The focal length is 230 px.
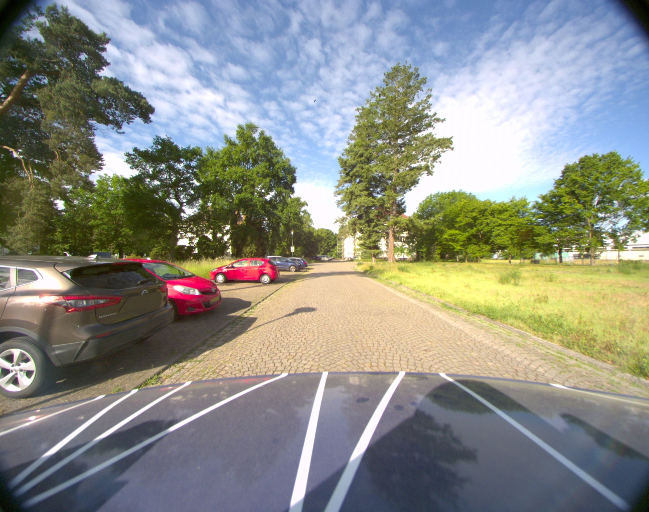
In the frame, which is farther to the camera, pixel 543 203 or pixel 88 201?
pixel 88 201

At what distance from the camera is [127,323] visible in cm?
312

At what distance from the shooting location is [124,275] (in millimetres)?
3558

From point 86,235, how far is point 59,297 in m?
54.6

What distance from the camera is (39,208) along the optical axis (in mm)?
16414

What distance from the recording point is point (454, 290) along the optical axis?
9930 mm

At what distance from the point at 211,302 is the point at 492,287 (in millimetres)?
12132

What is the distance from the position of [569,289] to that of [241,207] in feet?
130

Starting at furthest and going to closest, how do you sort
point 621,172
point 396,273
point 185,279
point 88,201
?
point 88,201 > point 621,172 > point 396,273 > point 185,279

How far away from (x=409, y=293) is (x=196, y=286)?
8465 millimetres

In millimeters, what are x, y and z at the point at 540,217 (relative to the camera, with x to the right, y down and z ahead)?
(24612, -4731, 26080)

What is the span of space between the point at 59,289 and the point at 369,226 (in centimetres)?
3456

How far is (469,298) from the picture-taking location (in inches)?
323

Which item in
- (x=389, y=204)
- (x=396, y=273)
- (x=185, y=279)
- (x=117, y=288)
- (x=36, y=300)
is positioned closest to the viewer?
(x=36, y=300)

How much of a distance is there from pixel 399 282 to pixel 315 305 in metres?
6.98

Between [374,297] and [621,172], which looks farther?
[621,172]

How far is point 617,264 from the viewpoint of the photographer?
69.1 ft

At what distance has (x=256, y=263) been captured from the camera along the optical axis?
1401 centimetres

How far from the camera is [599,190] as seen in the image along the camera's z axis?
21.4 m

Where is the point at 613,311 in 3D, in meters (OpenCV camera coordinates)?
(8.16, 1.51, 6.47)

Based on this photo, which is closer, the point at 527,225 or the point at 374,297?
the point at 374,297

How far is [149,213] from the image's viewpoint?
3052 cm

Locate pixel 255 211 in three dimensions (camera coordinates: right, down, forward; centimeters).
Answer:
(-1190, -799, 3837)
